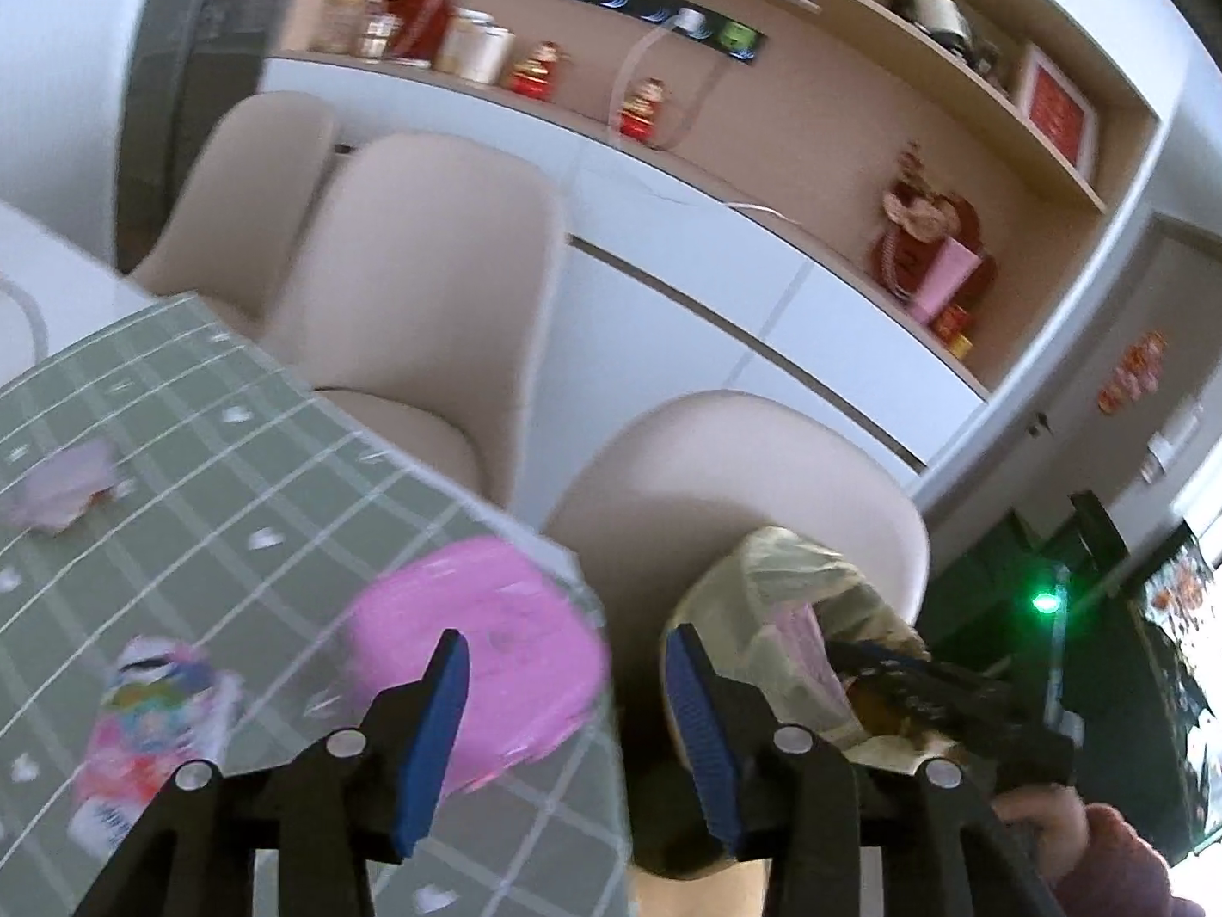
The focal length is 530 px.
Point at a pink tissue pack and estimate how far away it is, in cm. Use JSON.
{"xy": [537, 663], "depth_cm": 18.4}
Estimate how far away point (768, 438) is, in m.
0.38
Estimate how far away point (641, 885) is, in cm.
39.7
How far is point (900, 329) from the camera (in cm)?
71.4
